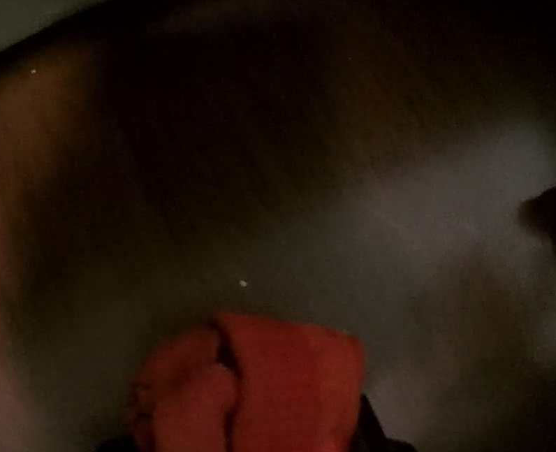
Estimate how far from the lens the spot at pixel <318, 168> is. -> Roughly 5.4 in.
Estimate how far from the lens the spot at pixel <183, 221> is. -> Roughly 5.0 in.
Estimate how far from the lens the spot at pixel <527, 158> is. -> Roughly 5.9 in.
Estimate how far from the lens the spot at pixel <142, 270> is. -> Roughly 4.9 in.
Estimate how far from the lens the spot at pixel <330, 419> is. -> Roughly 3.4 in.
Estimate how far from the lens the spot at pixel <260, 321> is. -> Roughly 3.7 in.
